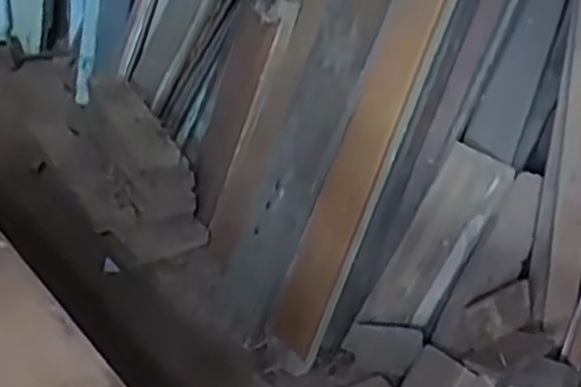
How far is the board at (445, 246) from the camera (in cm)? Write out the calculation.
Opposite edges: (486, 154), (388, 324)
Physical size ≈ 38.4 cm
Size in pixels = √((486 − 388)² + (324 − 154)²) = 196 px
Focal length ≈ 790 px
Distance = focal length × physical size / size in pixels = 790 × 38.4 / 196 = 154.8 cm
